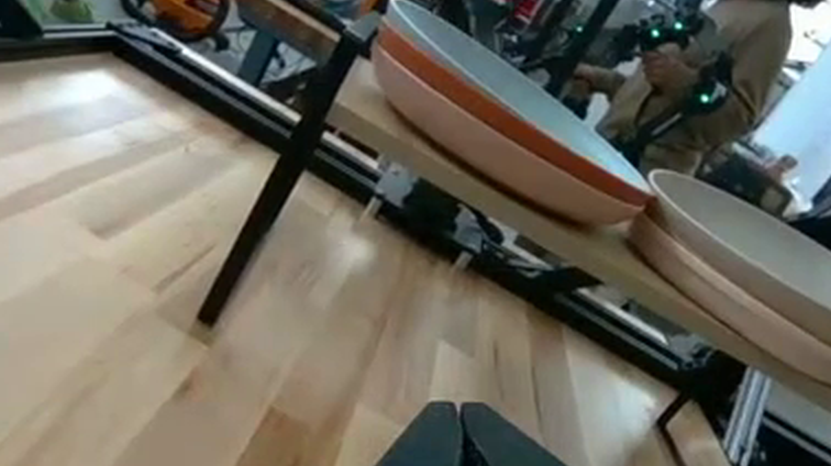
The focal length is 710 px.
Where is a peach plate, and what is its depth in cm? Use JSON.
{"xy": [456, 130], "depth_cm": 36.5}
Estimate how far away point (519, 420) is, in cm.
52.1
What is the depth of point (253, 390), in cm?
38.4
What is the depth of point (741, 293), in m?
0.39
